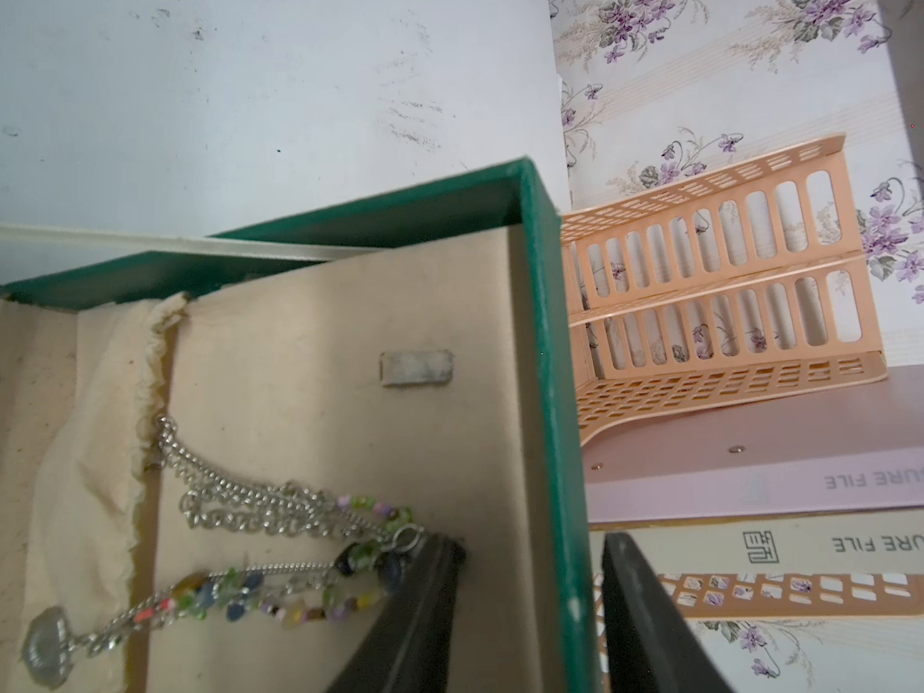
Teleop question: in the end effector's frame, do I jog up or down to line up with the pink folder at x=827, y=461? Down.
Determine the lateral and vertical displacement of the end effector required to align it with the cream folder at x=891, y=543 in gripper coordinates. Right by 0.147 m, down by 0.063 m.
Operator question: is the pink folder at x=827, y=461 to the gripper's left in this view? No.
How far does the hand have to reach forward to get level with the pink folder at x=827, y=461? 0.075 m.
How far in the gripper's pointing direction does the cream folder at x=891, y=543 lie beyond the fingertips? 0.051 m.
